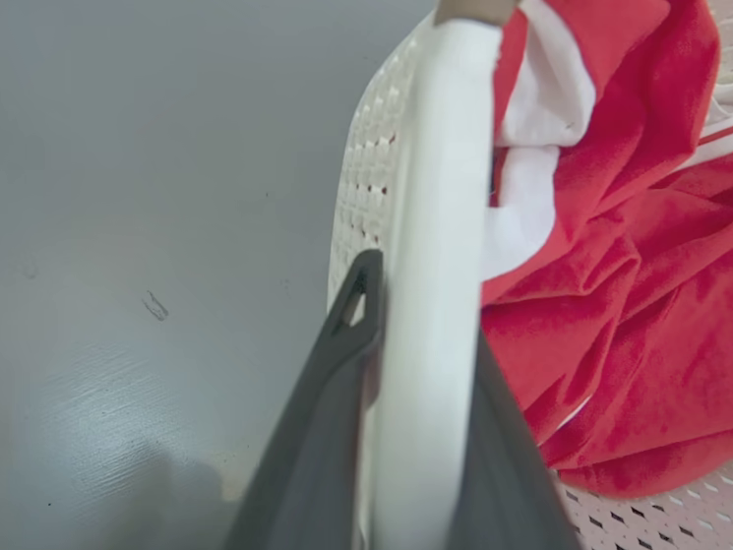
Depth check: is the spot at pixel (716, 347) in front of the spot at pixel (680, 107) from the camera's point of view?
No

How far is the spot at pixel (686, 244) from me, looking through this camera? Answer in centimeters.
19.2

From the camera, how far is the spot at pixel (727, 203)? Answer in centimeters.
20.2

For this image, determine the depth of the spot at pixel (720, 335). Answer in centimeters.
19.8

